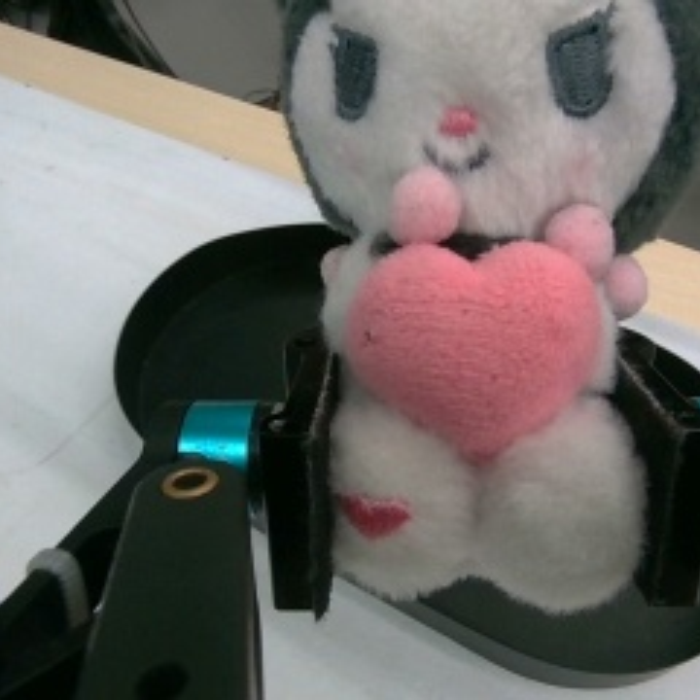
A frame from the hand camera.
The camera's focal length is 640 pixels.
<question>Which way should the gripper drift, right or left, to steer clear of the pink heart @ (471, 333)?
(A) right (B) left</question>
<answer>B</answer>
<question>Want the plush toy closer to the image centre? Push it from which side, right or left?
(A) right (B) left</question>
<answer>A</answer>
